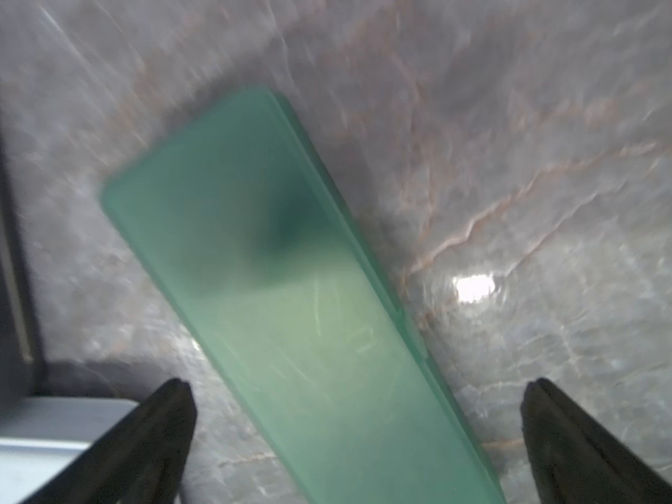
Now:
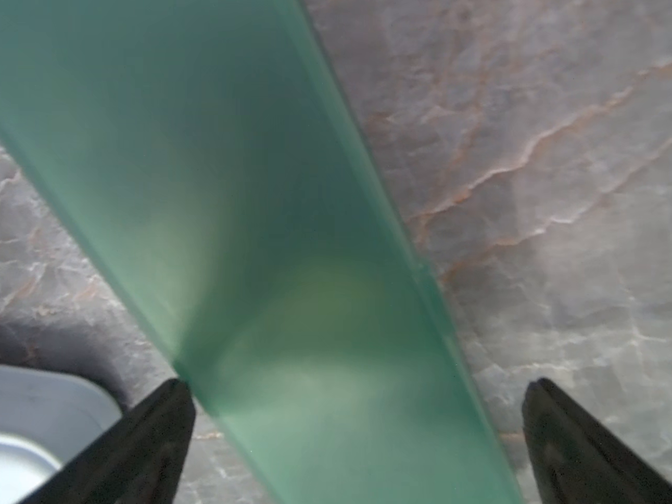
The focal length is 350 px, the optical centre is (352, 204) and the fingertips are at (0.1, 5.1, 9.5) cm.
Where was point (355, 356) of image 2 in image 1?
[361, 383]
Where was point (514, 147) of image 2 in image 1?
[460, 226]
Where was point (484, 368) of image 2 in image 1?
[461, 388]
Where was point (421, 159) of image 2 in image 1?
[397, 237]
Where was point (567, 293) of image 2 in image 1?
[514, 326]
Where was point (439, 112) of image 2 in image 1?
[406, 206]
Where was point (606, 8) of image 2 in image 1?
[506, 137]
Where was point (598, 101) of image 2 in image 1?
[511, 194]
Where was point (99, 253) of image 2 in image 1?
[188, 317]
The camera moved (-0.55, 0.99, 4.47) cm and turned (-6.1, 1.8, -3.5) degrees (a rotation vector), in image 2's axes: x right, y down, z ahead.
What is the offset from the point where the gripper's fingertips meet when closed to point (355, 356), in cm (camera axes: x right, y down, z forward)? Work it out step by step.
In image 1: (361, 383)
Lens distortion: small, but non-square pixels can throw off triangulation
Depth: about 10.9 cm
Right of the camera: about 0.1 cm
Down from the camera: about 4.4 cm
From the fingertips = (right, down, depth) - fingertips = (0.1, 4.4, 10.9) - (0.1, 5.1, 9.5) = (0.0, -0.7, 1.4) cm
If I closed now, would that point be between the fingertips? no
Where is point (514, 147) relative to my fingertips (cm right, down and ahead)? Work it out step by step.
In image 1: (460, 226)
Lens distortion: small
Corrected for the turn = (460, 226) rotated by (6.1, -1.8, 3.5) degrees = (447, 195)
Shift in x = 447 - 514 = -67 px
Pixels from centre = 447 - 352 = 95 px
Depth = (focal length * move right - pixels from centre * move ahead) / shift = (350 * (-0.55) - 95 * 4.47) / (-67) = (-192.5 - 424.65) / (-67) = -617.15 / (-67) = 9.2 cm
Right of the camera = (x - centre x) * depth / focal length = (514 - 352) * 9.2 / 350 = 4.3 cm
Down from the camera = (y - centre y) * depth / focal length = (147 - 204) * 9.2 / 350 = -1.5 cm
From the fingertips = (right, down, depth) - fingertips = (4.3, -1.5, 9.2) - (0.1, 5.1, 9.5) = (4.2, -6.6, -0.3) cm
If I closed now, would that point be between the fingertips? no
